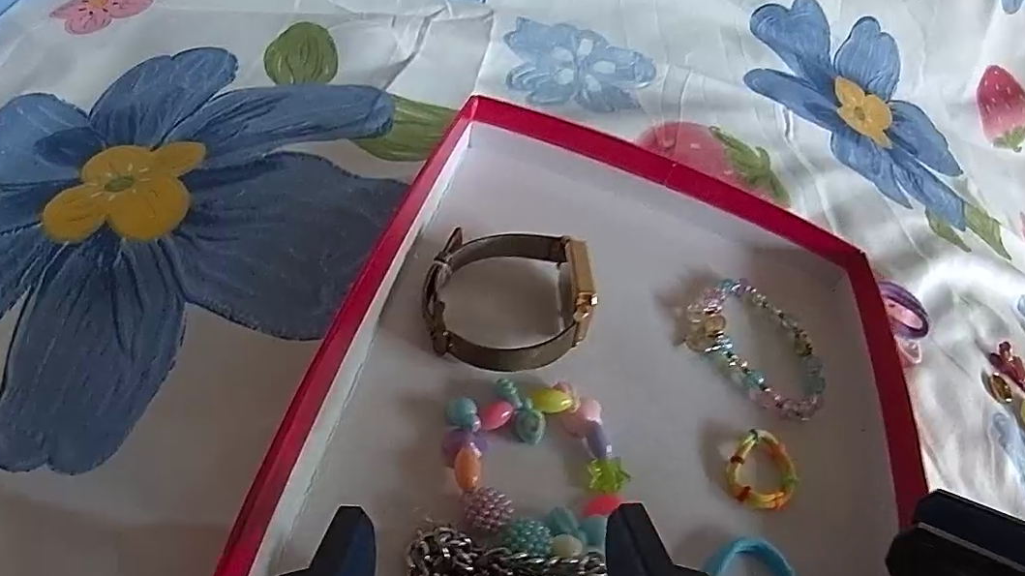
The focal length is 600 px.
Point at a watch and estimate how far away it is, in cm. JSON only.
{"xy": [568, 253], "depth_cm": 20.7}
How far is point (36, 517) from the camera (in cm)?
14.5
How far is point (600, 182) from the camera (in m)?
0.269
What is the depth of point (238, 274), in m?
0.206
